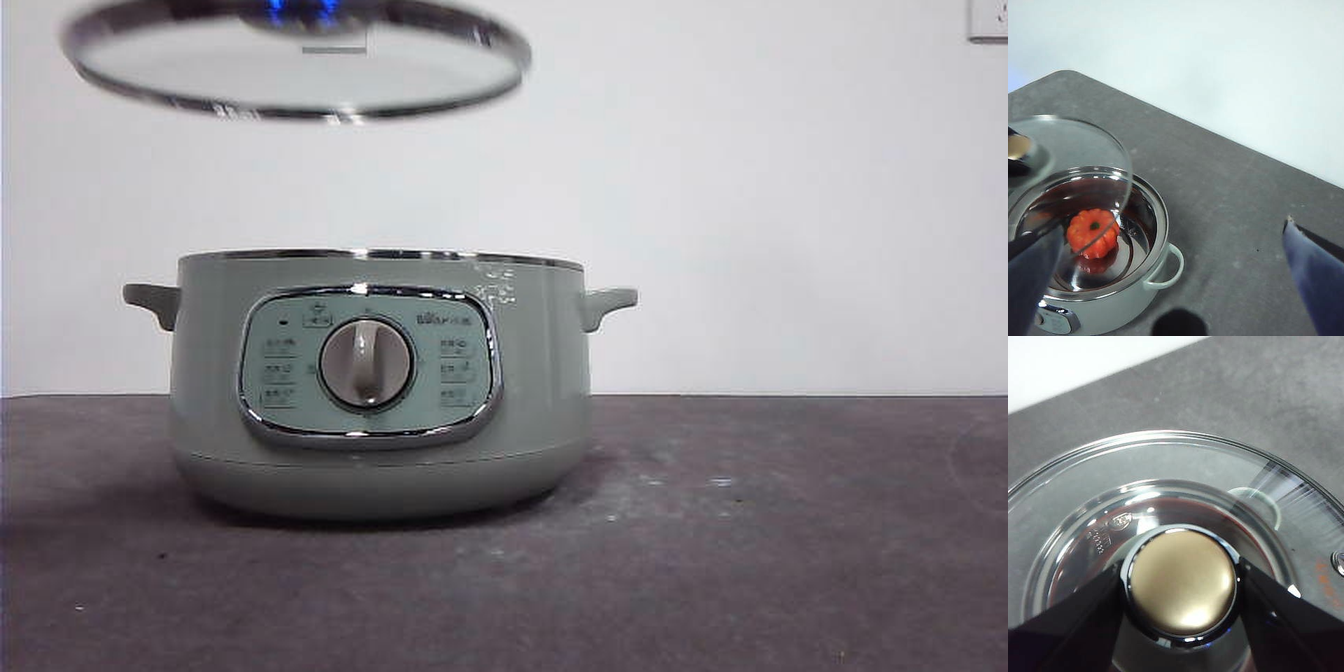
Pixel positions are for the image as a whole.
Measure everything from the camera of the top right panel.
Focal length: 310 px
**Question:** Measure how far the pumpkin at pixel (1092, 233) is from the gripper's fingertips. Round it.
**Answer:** about 39 centimeters

